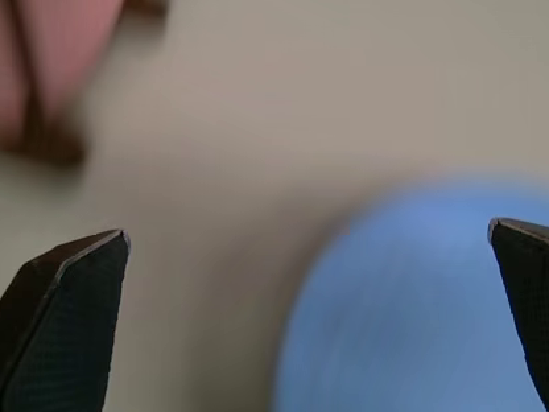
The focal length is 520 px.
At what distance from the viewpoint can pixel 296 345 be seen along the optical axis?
0.579 feet

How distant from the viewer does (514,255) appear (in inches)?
3.73

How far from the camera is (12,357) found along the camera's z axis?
5.9 centimetres

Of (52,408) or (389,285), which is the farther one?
(389,285)

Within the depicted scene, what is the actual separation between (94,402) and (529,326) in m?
0.07

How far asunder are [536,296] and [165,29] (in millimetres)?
222

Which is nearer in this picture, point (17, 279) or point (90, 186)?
point (17, 279)

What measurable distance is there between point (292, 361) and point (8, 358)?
125mm

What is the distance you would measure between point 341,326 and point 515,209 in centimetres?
9.4

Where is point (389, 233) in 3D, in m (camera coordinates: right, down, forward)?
(0.044, 0.010, 0.200)

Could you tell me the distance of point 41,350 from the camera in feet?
0.21

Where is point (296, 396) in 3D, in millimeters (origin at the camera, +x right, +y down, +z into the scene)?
(7, 62, 169)

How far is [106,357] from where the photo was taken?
86 mm

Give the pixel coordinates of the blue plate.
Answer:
(463, 359)

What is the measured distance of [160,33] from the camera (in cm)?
25.5

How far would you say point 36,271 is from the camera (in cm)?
7.2

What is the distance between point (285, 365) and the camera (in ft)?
0.57
